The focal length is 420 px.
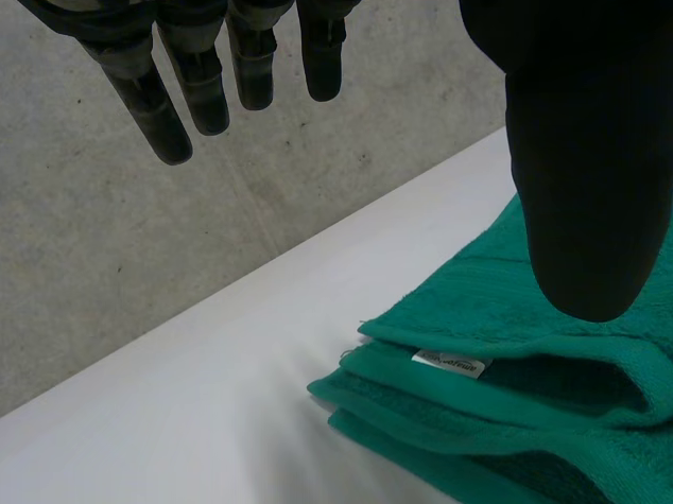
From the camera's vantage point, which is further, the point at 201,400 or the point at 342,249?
the point at 342,249

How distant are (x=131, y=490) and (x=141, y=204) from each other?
40.0 cm

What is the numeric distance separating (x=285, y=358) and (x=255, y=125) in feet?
1.308

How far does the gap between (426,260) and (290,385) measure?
7.14 inches

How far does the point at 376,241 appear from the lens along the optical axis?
535 millimetres

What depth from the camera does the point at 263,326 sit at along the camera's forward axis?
0.458 m

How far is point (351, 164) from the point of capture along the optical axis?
0.710 meters

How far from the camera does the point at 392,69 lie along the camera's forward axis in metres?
0.717

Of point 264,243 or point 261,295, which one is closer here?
point 261,295

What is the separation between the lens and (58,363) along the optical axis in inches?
22.48

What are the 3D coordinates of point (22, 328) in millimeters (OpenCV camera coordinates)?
(-418, 102, 549)

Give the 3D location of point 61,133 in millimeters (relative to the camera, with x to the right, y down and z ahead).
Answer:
(-359, -155, 540)

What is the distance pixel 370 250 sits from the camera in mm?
511

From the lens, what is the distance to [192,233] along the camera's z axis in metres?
0.621

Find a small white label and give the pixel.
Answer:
[450, 364]

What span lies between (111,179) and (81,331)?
0.216 meters

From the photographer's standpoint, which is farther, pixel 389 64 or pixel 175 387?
pixel 389 64

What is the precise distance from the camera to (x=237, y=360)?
0.412m
